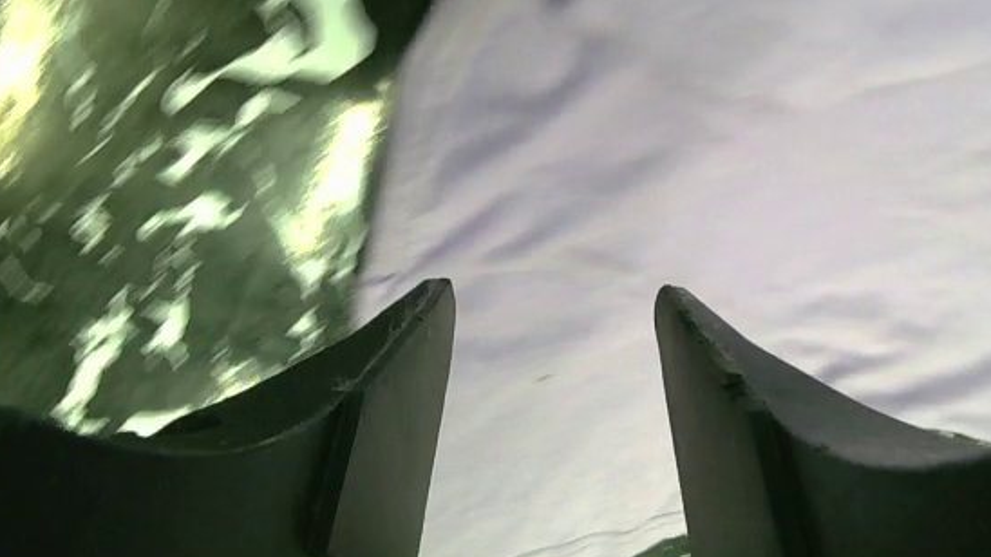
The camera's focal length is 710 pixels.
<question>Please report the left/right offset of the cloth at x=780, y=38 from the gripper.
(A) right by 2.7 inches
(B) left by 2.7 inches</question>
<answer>A</answer>
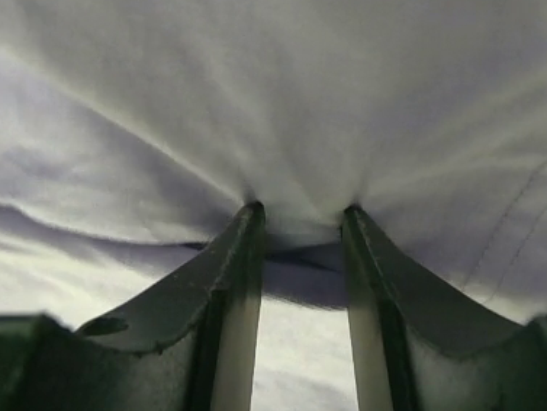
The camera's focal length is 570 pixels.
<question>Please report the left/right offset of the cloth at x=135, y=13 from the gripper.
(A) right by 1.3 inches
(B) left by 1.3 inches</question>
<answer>B</answer>
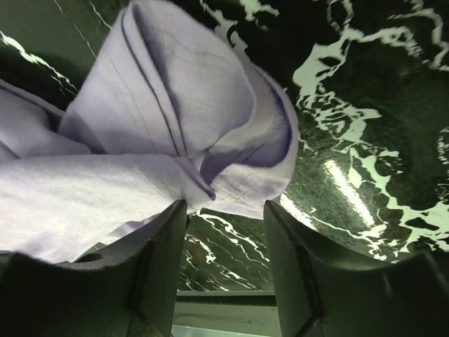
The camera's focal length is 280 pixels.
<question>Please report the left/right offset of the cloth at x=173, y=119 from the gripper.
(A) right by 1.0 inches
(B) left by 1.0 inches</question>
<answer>B</answer>
